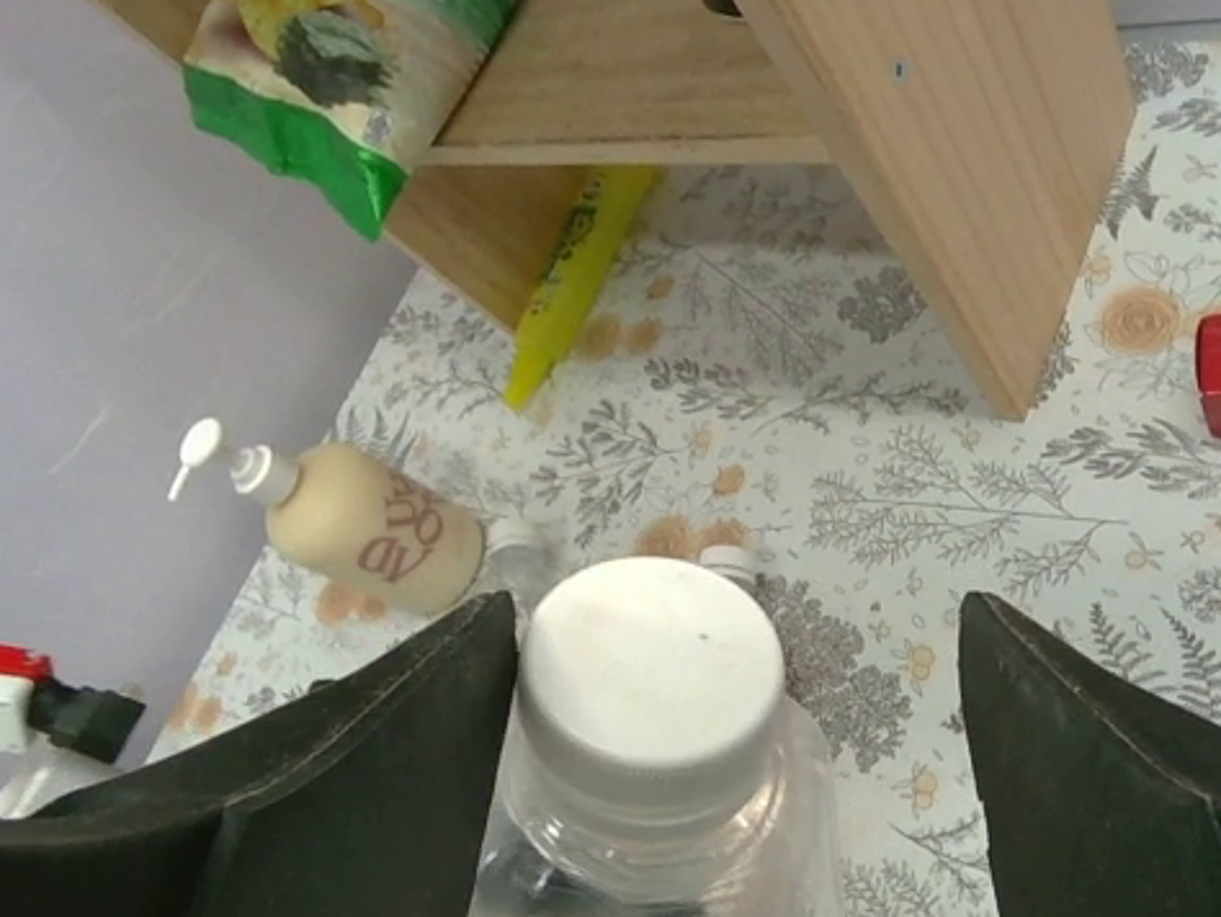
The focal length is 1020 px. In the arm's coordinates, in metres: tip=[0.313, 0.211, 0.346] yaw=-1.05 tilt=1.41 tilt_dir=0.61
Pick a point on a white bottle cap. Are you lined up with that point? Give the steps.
White bottle cap: pixel (650, 696)
Going straight down, the gripper lands at: (757, 632)
Gap right in the picture ≈ -0.012 m
Gap up in the picture ≈ -0.011 m
Picture right, in the arm's axes = (cos(yaw), sin(yaw)) = (cos(-1.05), sin(-1.05)) = (0.498, -0.867)
Picture up, in the arm's axes = (-sin(yaw), cos(yaw)) = (0.867, 0.498)
Move = gap right × picture right + gap up × picture up = -0.012 × (0.498, -0.867) + (-0.011) × (0.867, 0.498) = (-0.016, 0.005) m
Goal = tip + move = (0.313, 0.211) + (-0.016, 0.005) = (0.297, 0.216) m
Distance to move = √((-0.016)² + 0.005²) = 0.017 m
Lined up (within 0.02 m)? 0.017 < 0.02, so yes
